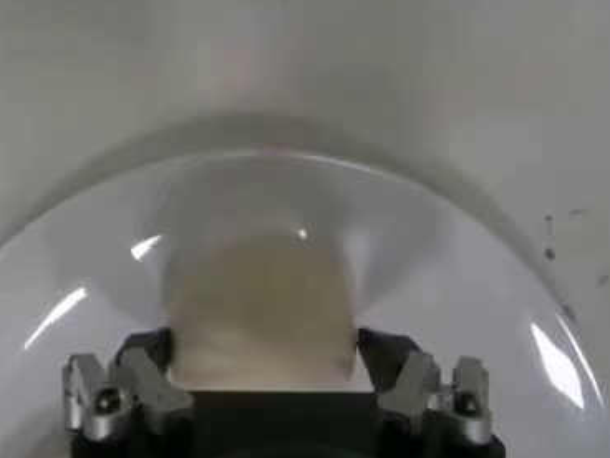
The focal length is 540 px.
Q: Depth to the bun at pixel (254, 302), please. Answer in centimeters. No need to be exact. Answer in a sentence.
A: In camera coordinates, the bun at pixel (254, 302) has a depth of 23 centimetres.
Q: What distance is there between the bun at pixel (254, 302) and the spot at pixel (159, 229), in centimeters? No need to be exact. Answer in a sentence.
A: The estimated distance from the spot at pixel (159, 229) to the bun at pixel (254, 302) is 5 centimetres.
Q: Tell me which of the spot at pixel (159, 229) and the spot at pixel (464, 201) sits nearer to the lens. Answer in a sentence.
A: The nearer to the camera, of the spot at pixel (159, 229) and the spot at pixel (464, 201), is the spot at pixel (159, 229).
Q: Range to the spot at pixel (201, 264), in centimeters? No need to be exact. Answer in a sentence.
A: From the viewpoint of this photo, the spot at pixel (201, 264) is 22 centimetres away.
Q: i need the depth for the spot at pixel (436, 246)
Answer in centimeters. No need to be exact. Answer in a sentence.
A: The distance from the camera to the spot at pixel (436, 246) is 24 centimetres.
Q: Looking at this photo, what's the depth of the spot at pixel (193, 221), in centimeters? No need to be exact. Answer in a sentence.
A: The z-distance from the camera to the spot at pixel (193, 221) is 22 centimetres.
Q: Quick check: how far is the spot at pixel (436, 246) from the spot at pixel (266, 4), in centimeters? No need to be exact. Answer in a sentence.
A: The actual distance between the spot at pixel (436, 246) and the spot at pixel (266, 4) is close to 14 centimetres.
